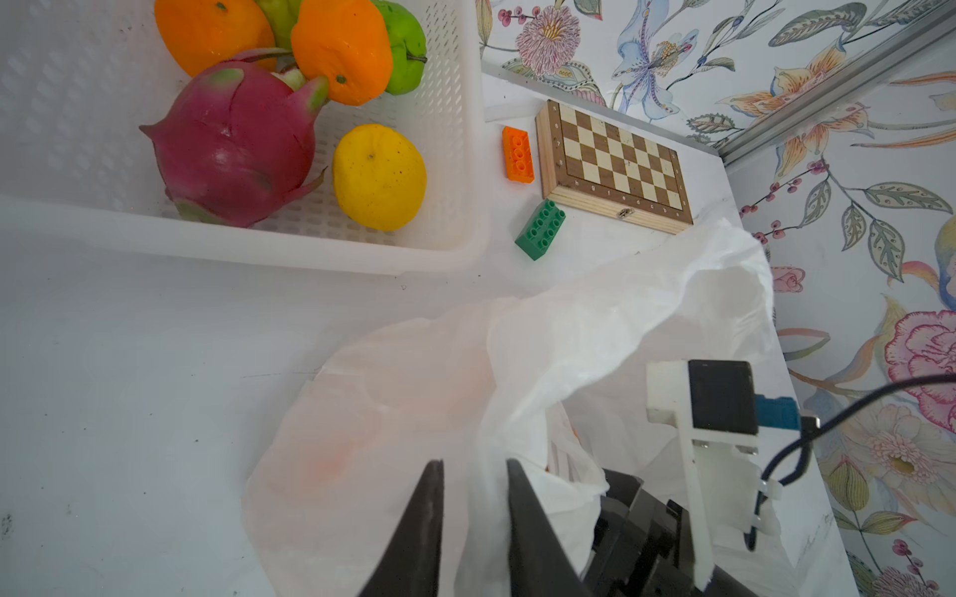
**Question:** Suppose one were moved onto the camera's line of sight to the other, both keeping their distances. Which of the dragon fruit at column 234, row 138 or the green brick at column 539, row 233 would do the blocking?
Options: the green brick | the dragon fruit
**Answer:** the dragon fruit

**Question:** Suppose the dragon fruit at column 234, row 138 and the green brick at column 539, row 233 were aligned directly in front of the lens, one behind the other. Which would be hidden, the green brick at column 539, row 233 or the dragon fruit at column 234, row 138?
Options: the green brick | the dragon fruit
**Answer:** the green brick

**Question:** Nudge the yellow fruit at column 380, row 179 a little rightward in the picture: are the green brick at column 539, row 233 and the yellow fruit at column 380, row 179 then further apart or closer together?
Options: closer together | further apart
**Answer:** closer together

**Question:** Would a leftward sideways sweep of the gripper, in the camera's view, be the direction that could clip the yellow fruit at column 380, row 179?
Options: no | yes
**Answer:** yes

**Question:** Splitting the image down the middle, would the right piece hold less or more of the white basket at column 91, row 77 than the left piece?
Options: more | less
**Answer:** less

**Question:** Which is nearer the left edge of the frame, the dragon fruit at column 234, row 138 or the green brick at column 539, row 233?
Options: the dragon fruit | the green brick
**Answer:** the dragon fruit

